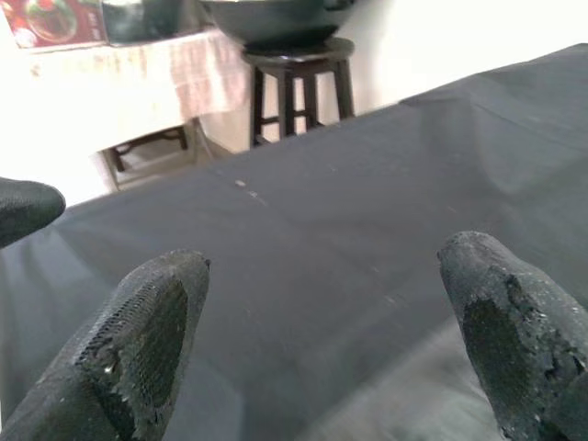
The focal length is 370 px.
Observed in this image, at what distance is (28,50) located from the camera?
0.837m

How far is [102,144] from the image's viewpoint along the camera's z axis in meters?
0.962

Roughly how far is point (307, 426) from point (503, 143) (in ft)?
0.896

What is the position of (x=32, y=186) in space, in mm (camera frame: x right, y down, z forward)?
(-98, -11, 138)

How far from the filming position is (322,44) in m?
0.893

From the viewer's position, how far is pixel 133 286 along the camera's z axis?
7.3cm

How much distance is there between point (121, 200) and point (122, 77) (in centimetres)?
83.2

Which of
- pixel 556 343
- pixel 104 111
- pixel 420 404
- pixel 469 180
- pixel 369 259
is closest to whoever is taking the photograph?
pixel 556 343

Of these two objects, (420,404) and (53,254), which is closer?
(420,404)

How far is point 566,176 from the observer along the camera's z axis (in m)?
0.251

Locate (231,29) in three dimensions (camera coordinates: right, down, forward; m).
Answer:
(-0.145, -0.430, 0.853)

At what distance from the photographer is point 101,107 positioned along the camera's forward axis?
92.4 cm

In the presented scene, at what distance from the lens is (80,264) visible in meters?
0.183

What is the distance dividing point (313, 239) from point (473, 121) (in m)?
0.232

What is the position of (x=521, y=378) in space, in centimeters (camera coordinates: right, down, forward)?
(4.1, 2.9, 6.8)

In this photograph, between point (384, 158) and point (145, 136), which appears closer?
point (384, 158)

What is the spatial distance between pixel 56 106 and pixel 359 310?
0.978 m

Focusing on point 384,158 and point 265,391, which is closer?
point 265,391

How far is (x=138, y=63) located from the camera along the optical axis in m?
0.929

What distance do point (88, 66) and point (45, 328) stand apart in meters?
0.912

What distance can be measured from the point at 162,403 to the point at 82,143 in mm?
1027

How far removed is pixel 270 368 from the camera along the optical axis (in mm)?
128

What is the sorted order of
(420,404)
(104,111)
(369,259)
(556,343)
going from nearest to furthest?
(556,343), (420,404), (369,259), (104,111)
